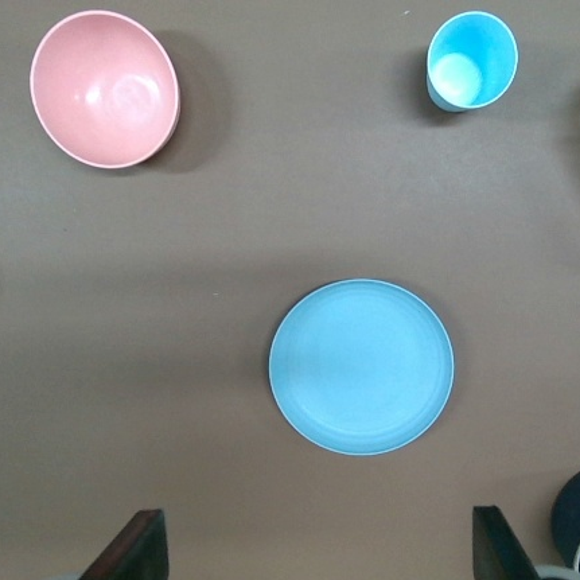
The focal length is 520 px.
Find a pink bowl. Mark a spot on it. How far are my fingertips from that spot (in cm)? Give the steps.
Where the fingertips would meet: at (321, 514), depth ~ 16.4 cm
Pink bowl: at (106, 90), depth ~ 51.3 cm
Ahead = object depth - fingertip depth = 51.3 - 16.4 = 34.9 cm
Right of the fingertips ~ -23.6 cm
Down from the fingertips ~ -29.2 cm
Distance = sqrt(ahead**2 + right**2 + down**2) = sqrt(34.9**2 + (-23.6)**2 + (-29.2)**2) = 51.3 cm
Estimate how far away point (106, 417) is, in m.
0.608
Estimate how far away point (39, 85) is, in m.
0.474
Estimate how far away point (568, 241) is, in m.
0.557
